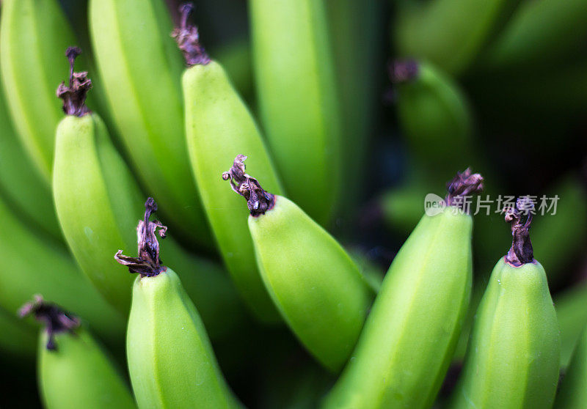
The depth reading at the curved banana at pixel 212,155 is 32.9 cm.
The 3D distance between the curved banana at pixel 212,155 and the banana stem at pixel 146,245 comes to 5.1 cm.
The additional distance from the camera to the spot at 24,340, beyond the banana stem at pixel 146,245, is 8.4 cm.
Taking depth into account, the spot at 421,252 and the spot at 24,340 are 21.1 cm apart.
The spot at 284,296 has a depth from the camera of 31.7 cm.
